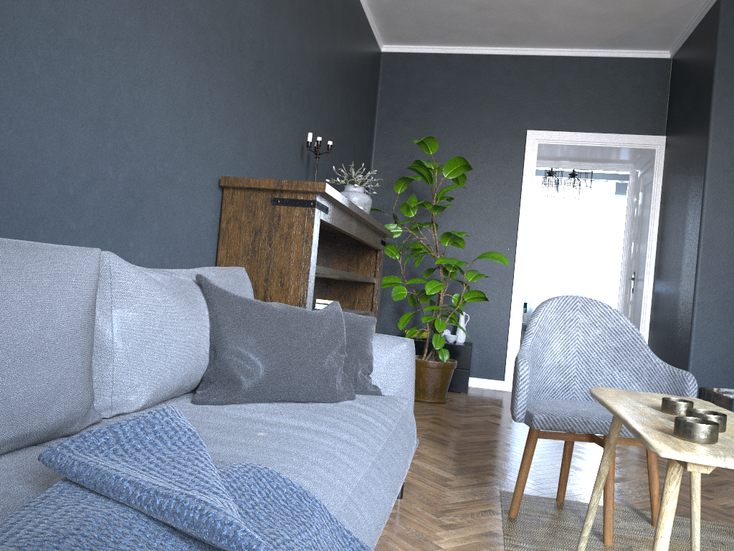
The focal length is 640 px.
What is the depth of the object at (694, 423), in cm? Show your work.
Edge pixels: (661, 409), (726, 425)
Actual size ≈ 13.3 cm
Size in the image = √((726 - 661)² + (425 - 409)²) = 67 px
Distance from the camera = focal length × actual size / size in the image = 640 × 13.3 / 67 = 127.0 cm
